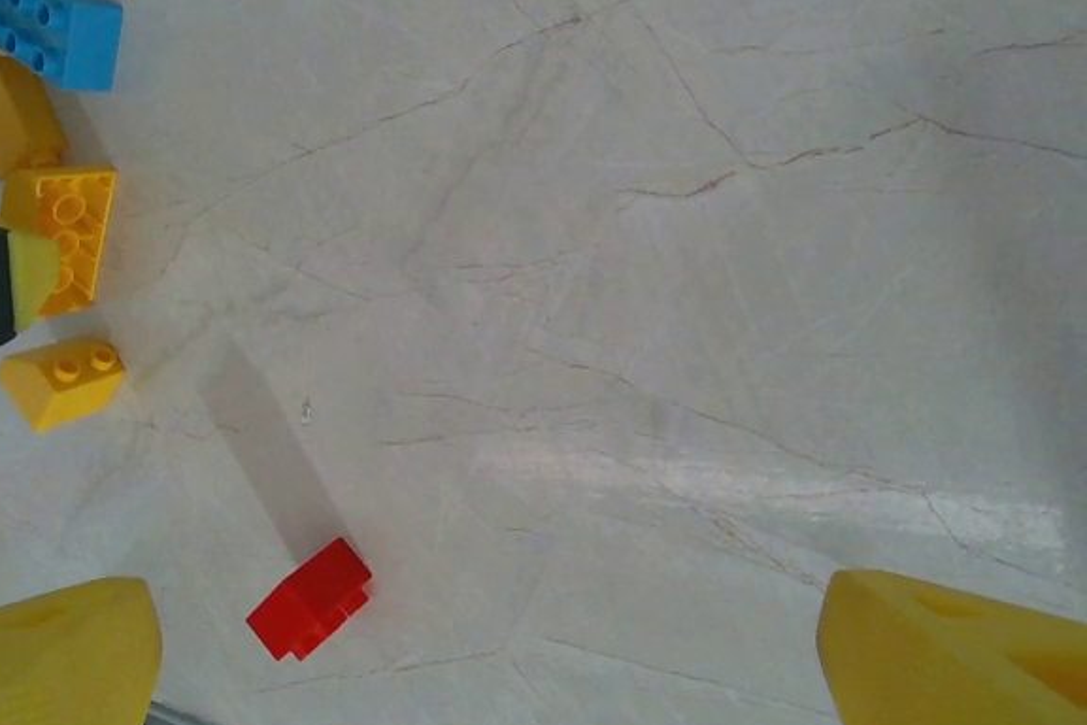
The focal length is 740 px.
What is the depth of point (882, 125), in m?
0.161
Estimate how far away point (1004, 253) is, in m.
0.156
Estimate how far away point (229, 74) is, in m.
0.245
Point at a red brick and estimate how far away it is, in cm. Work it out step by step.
Position in the image: (310, 599)
Edge pixels: (265, 644), (362, 561)
Apparent size = √((362 - 265)² + (644 - 561)²) = 128 px
Actual size ≈ 4.3 cm
Distance from the camera = focal length · actual size / apparent size = 740 · 4.3 / 128 = 24.9 cm
